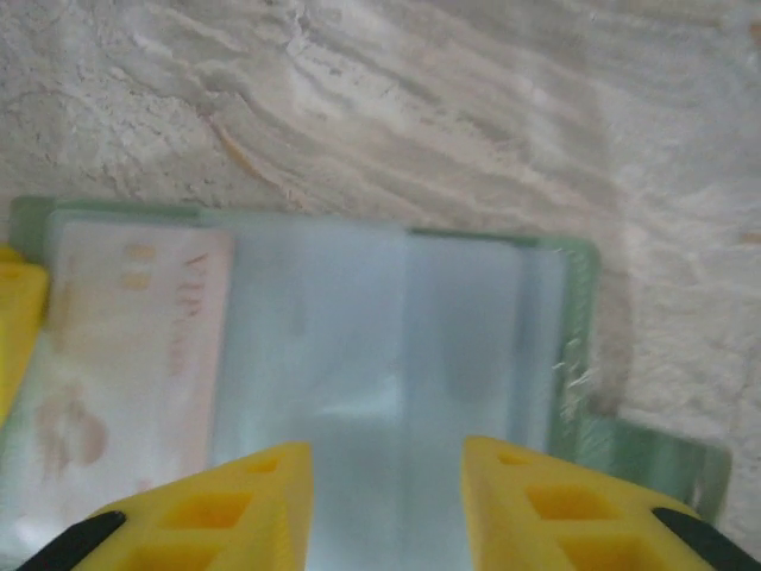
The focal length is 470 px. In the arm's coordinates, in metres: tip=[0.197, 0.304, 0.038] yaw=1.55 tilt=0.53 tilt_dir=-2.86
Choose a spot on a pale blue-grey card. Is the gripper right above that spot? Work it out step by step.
Pale blue-grey card: pixel (381, 357)
Where the gripper would land: (402, 434)
Offset right in the image ≈ -0.004 m
Offset up in the image ≈ 0.019 m
Image right, in the arm's axes = (cos(yaw), sin(yaw)) = (cos(1.55), sin(1.55)) = (0.021, 1.000)
Image up, in the arm's axes = (-sin(yaw), cos(yaw)) = (-1.000, 0.021)
Move = offset right × image right + offset up × image up = -0.004 × (0.021, 1.000) + 0.019 × (-1.000, 0.021) = (-0.019, -0.004) m
New position = tip + move = (0.197, 0.304) + (-0.019, -0.004) = (0.178, 0.300) m
Distance to move = √((-0.019)² + (-0.004)²) = 0.019 m
Lined up (within 0.02 m)? 0.019 < 0.02, so yes
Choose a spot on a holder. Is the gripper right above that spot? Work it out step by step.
Holder: pixel (579, 345)
Where the gripper would land: (402, 434)
Offset right in the image ≈ 0.044 m
Offset up in the image ≈ 0.021 m
Image right, in the arm's axes = (cos(yaw), sin(yaw)) = (cos(1.55), sin(1.55)) = (0.021, 1.000)
Image up, in the arm's axes = (-sin(yaw), cos(yaw)) = (-1.000, 0.021)
Move = offset right × image right + offset up × image up = 0.044 × (0.021, 1.000) + 0.021 × (-1.000, 0.021) = (-0.020, 0.044) m
New position = tip + move = (0.197, 0.304) + (-0.020, 0.044) = (0.177, 0.348) m
Distance to move = √((-0.020)² + 0.044²) = 0.048 m
Lined up (within 0.02 m)? 0.048 ≥ 0.02, so no
